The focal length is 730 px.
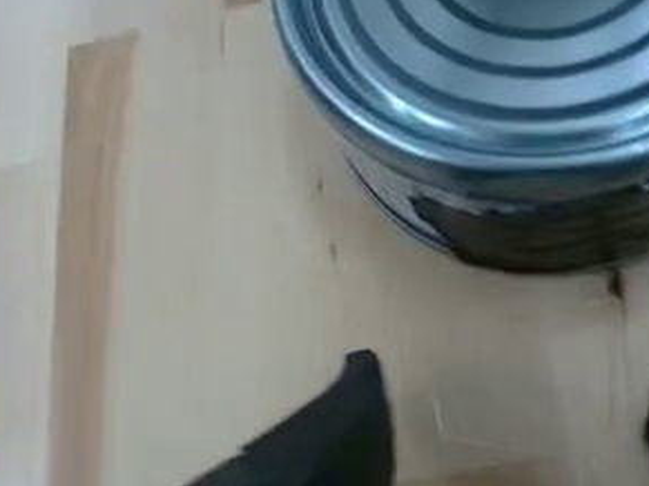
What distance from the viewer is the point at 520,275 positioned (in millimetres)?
110

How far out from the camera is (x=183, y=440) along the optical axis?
121 millimetres

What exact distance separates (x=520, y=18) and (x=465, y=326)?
46 millimetres

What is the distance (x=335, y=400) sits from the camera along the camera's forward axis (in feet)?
0.301

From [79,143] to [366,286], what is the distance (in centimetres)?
6.6

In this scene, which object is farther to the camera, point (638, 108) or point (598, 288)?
point (598, 288)

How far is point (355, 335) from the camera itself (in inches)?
4.57

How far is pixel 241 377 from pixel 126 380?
0.020 meters

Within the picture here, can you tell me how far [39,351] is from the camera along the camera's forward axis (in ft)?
0.444

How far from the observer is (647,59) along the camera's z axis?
83mm

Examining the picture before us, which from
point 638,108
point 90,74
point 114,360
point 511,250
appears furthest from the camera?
point 90,74

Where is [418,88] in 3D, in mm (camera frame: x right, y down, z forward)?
(12, -20, 93)

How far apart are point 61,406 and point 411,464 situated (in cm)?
6.0

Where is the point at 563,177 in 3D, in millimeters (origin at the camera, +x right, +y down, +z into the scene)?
(29, -8, 83)

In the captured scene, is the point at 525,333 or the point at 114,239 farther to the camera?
the point at 114,239

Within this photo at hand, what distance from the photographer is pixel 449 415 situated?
107mm

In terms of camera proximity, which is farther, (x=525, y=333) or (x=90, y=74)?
(x=90, y=74)

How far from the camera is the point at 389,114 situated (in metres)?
0.093

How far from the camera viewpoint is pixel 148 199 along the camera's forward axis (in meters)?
0.140

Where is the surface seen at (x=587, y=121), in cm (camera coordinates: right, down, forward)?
(3.1, -1.5, 8.3)

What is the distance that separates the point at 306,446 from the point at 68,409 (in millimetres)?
66

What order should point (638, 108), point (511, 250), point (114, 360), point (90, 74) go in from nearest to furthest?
1. point (638, 108)
2. point (511, 250)
3. point (114, 360)
4. point (90, 74)
